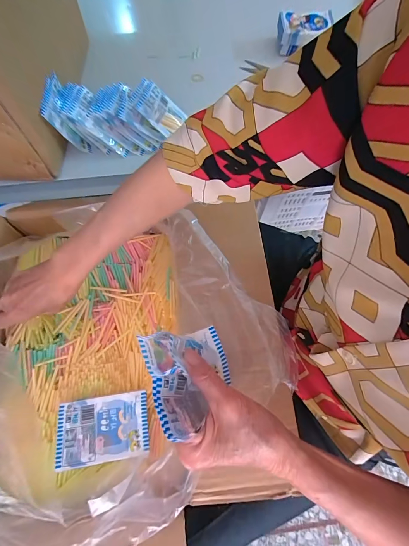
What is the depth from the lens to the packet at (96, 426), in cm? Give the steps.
Edges: (56, 438), (147, 423)
Physical size across the view ≈ 11.2 cm
Apparent size = √((147 - 56)² + (438 - 423)²) = 92 px
Focal length ≈ 270 px
Distance from the camera = focal length · physical size / apparent size = 270 · 11.2 / 92 = 32.9 cm
